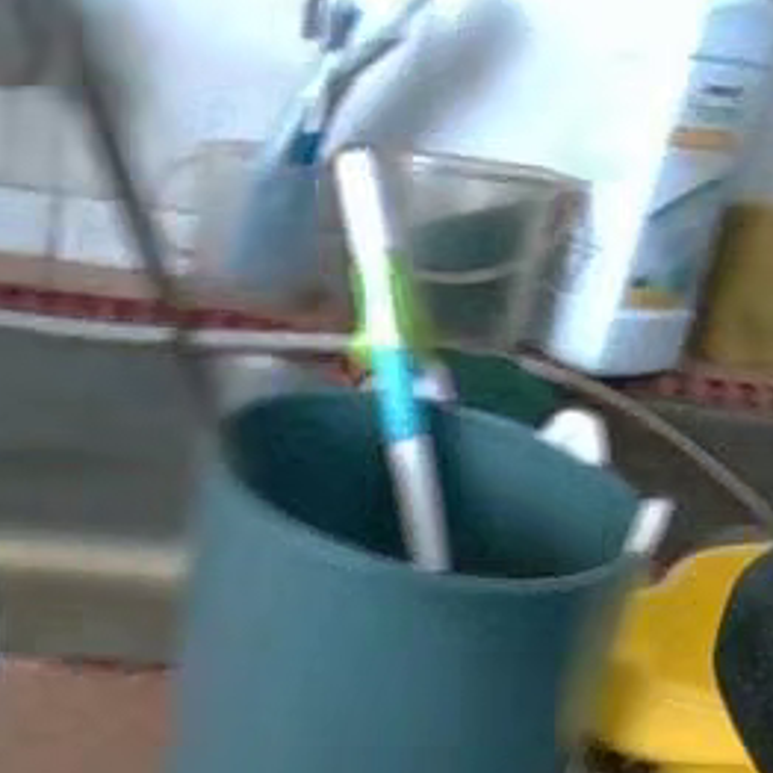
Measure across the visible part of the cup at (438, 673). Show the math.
Actual size ≈ 7.1 cm
Endpoints: (189, 587), (574, 721)
Size in the image = sqrt((574 - 189)^2 + (721 - 587)^2) = 408 px
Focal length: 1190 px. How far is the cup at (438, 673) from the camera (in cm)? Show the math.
Distance = focal length * actual size / size in the image = 1190 * 7.1 / 408 = 20.7 cm
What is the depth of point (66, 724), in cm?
28.4
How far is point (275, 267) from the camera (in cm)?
60.5
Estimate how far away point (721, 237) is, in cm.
66.7
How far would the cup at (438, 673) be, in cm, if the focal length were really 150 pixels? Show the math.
Distance = focal length * actual size / size in the image = 150 * 7.1 / 408 = 2.6 cm
